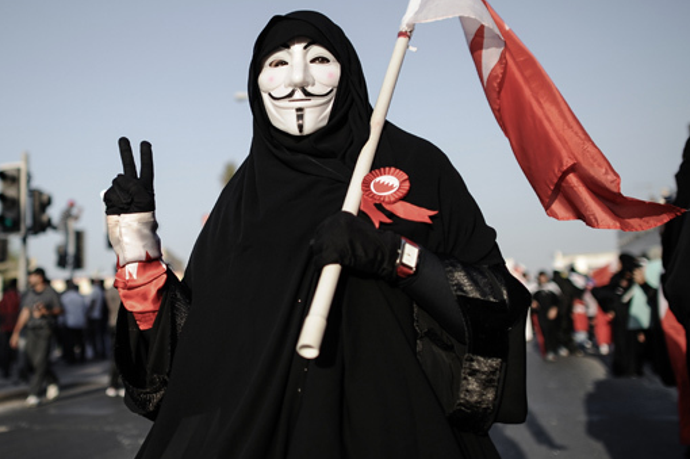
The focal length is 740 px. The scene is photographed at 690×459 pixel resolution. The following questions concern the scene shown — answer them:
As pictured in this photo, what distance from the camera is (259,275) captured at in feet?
7.04

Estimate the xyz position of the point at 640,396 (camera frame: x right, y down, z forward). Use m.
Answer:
(3.91, 2.20, 9.88)

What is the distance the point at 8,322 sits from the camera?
46.6ft

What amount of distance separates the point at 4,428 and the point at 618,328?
30.1 ft

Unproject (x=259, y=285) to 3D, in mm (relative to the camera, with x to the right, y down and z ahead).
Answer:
(-247, 159, 2131)

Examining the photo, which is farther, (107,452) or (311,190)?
(107,452)

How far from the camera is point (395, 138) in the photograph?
96.6 inches

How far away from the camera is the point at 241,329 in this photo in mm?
2099

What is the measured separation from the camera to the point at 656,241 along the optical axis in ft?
109

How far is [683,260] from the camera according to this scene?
360 centimetres

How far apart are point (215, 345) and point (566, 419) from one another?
22.8 feet

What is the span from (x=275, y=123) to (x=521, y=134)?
99cm

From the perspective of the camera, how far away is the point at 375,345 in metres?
2.03

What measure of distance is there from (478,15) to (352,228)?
3.46 ft

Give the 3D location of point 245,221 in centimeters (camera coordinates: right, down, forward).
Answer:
(-31, -3, 228)

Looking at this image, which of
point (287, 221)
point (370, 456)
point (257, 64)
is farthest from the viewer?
point (257, 64)

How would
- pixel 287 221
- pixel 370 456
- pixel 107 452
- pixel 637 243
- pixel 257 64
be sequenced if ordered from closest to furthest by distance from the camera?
pixel 370 456, pixel 287 221, pixel 257 64, pixel 107 452, pixel 637 243

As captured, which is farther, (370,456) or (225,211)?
(225,211)

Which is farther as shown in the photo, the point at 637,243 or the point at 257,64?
the point at 637,243

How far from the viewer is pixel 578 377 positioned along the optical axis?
12.4 m

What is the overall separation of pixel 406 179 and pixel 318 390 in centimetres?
71

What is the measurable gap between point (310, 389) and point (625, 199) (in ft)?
4.66

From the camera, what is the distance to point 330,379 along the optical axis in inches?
77.2
